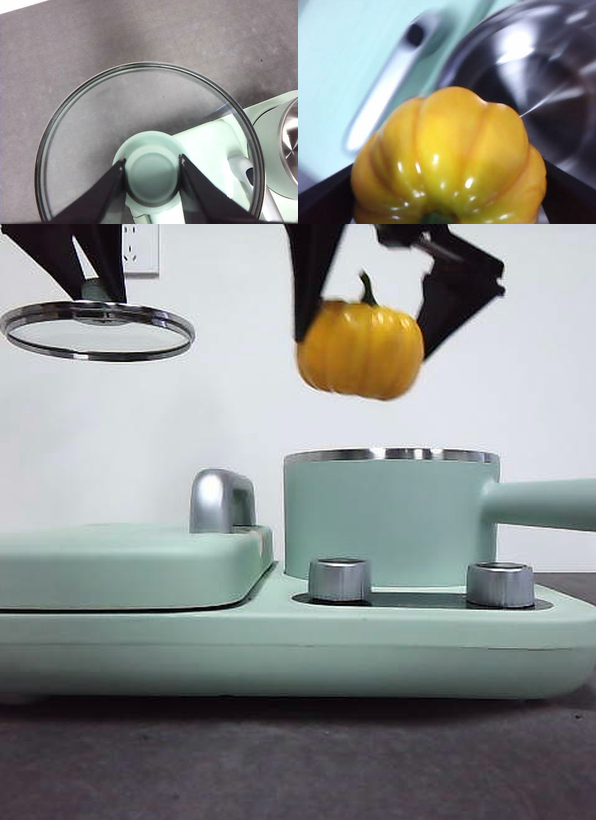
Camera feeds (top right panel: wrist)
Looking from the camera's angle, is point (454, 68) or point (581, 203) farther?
point (454, 68)

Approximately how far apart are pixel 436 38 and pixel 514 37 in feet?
0.210

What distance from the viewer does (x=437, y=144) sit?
0.278 feet

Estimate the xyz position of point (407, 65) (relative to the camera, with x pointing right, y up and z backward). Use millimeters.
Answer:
(-31, 37, -205)

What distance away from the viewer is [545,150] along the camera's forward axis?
0.227 m

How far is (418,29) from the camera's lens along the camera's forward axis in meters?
0.200

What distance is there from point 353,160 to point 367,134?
5.6cm

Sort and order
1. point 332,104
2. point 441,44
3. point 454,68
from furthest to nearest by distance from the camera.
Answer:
point 332,104
point 441,44
point 454,68

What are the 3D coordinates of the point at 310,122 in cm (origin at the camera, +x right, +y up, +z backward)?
(-13.8, -1.1, -26.2)

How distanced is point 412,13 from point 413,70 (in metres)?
0.061

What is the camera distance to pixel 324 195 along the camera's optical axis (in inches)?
3.58

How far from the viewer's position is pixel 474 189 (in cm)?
8.1

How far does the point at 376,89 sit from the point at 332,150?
95 millimetres

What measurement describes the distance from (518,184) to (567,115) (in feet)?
0.518

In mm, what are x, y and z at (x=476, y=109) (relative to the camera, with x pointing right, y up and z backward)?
(11, 1, -94)

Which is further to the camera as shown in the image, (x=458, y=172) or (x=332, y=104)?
(x=332, y=104)

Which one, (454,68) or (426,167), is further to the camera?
(454,68)

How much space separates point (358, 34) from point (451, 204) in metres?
0.212

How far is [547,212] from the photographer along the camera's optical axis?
108 millimetres

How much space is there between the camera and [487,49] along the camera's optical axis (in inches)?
7.70

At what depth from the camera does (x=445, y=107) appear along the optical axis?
9.3cm

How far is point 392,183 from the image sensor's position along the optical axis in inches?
3.41

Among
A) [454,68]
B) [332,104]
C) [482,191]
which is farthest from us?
[332,104]
